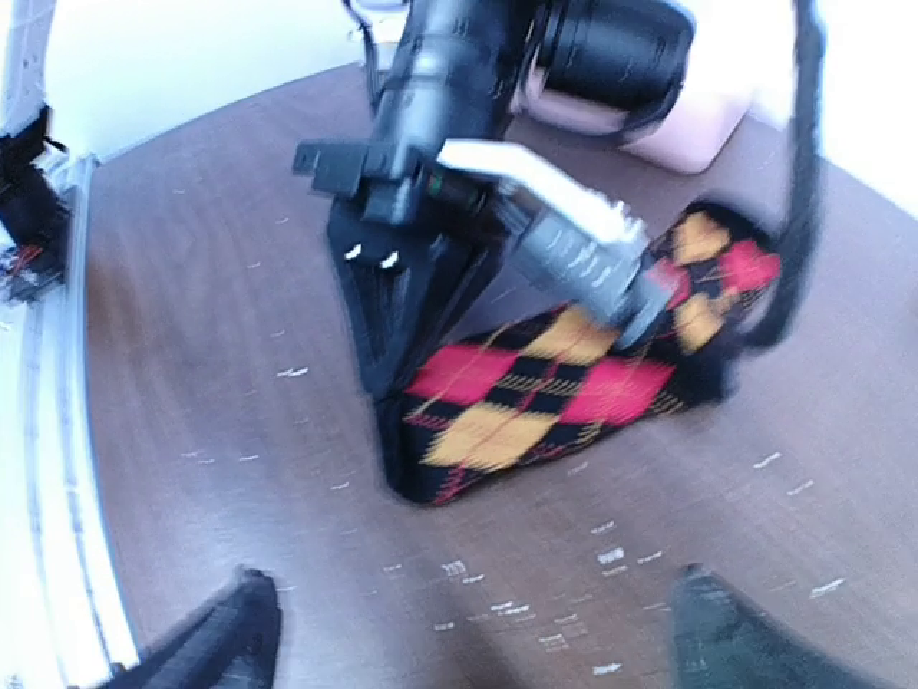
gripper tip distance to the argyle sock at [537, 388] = 5.2 inches
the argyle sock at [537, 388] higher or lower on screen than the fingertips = higher
